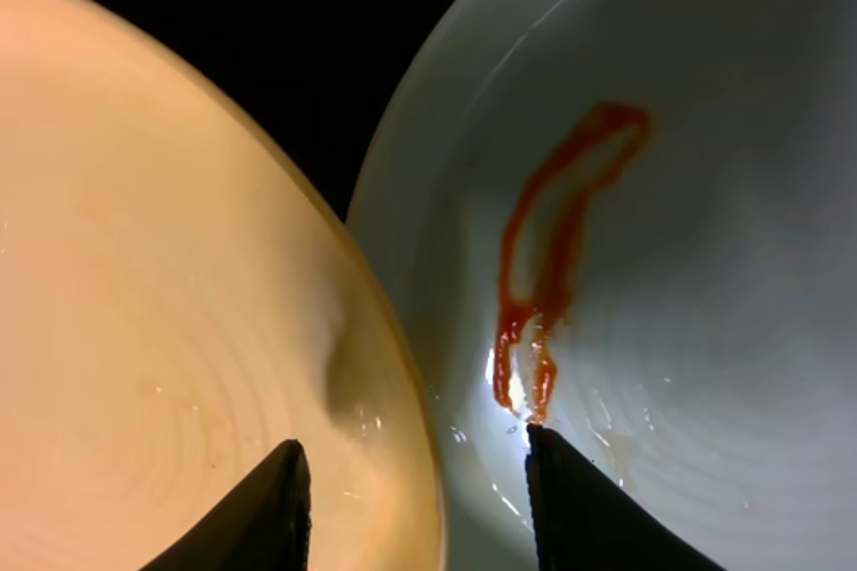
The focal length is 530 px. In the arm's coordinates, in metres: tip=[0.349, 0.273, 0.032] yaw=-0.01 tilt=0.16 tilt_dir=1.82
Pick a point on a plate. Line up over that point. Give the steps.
Plate: at (143, 324)
Where the gripper would land: (410, 395)
Error right in the picture ≈ -0.052 m
Error up in the picture ≈ 0.022 m
Picture right, in the arm's axes = (cos(yaw), sin(yaw)) = (cos(-0.01), sin(-0.01)) = (1.000, -0.010)
Picture up, in the arm's axes = (-sin(yaw), cos(yaw)) = (0.010, 1.000)
Move = error right · picture right + error up · picture up = -0.052 · (1.000, -0.010) + 0.022 · (0.010, 1.000) = (-0.052, 0.023) m
Goal = tip + move = (0.349, 0.273) + (-0.052, 0.023) = (0.297, 0.296) m
Length of the move = √((-0.052)² + 0.023²) = 0.057 m
Lined up to begin with (within 0.02 m)? 0.057 ≥ 0.02, so no
